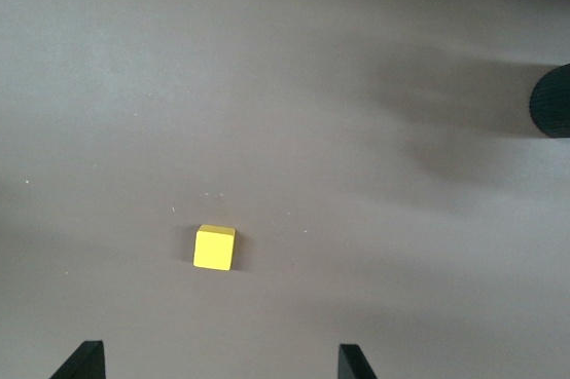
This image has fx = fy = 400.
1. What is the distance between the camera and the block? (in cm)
53.6 cm.
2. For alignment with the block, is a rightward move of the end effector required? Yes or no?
No.
